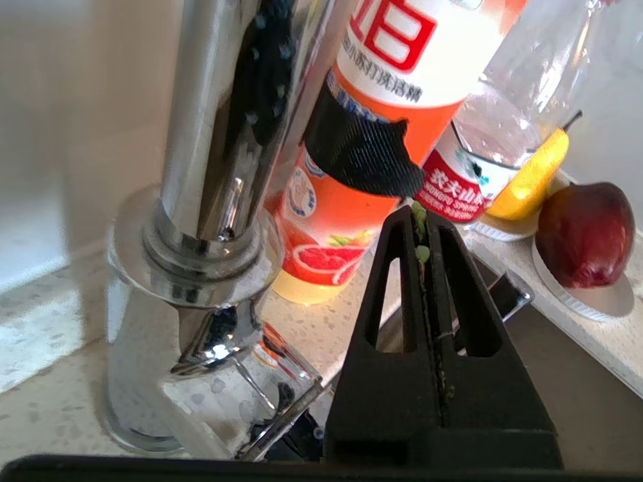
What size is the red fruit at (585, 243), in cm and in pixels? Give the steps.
Real size ≈ 8.5 cm
Edges: (581, 185), (589, 287)
Size in pixels = √((589 − 581)² + (287 − 185)²) = 102 px
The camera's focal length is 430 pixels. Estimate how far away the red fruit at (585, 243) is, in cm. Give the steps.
Depth = focal length × real size / size in pixels = 430 × 8.5 / 102 = 35.8 cm
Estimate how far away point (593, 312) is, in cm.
35.4
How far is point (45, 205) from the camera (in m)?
0.134
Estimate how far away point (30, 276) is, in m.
0.149
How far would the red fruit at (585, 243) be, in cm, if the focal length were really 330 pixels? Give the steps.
Depth = focal length × real size / size in pixels = 330 × 8.5 / 102 = 27.5 cm
